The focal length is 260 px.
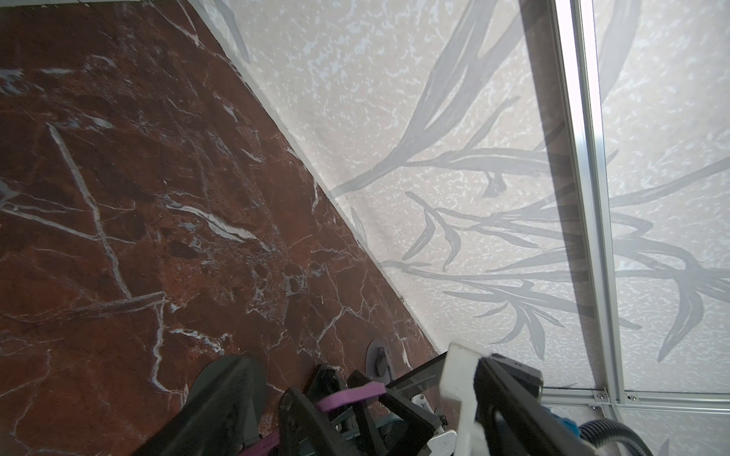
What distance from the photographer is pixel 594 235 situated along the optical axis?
0.403 metres

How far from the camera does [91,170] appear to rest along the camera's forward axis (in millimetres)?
215

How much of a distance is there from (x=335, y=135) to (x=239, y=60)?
180mm

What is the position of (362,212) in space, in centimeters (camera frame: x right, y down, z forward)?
(-0.4, -2.8, 53.5)

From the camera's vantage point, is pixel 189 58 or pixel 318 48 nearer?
pixel 189 58

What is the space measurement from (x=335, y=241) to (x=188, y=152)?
9.83 inches

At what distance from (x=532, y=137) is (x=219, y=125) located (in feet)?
1.424

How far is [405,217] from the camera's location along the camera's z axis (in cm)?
51.8

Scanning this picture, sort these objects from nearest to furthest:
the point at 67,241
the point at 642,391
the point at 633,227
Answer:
the point at 67,241 < the point at 633,227 < the point at 642,391

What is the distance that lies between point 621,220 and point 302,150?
0.551 meters

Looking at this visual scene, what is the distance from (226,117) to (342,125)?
6.91 inches

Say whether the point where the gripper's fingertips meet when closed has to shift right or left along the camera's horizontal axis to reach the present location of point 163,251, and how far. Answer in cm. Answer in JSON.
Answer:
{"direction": "left", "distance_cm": 18.9}

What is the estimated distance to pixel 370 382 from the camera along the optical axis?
0.221 m

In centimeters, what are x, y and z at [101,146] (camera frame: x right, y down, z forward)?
(-23.0, -6.6, 22.4)

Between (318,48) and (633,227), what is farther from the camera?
(633,227)

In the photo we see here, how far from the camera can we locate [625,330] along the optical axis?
0.560m

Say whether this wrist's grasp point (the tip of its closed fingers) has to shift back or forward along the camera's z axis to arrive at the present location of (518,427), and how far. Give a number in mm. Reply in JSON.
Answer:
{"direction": "back", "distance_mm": 25}

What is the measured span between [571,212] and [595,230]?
44 millimetres

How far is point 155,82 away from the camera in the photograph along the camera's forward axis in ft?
0.902

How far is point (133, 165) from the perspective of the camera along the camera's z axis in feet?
0.788

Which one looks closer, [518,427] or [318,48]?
[518,427]

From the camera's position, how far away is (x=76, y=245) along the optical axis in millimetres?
197

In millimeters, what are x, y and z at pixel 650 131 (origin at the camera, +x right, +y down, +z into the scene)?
(378, -118, 337)

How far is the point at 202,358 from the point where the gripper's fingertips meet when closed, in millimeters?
229

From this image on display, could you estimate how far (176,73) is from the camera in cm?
29.8

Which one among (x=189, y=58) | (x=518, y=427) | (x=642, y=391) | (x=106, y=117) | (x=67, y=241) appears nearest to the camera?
(x=518, y=427)

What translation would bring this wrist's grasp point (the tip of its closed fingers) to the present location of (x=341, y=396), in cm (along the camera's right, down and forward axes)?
(-1.3, 4.9, 6.7)
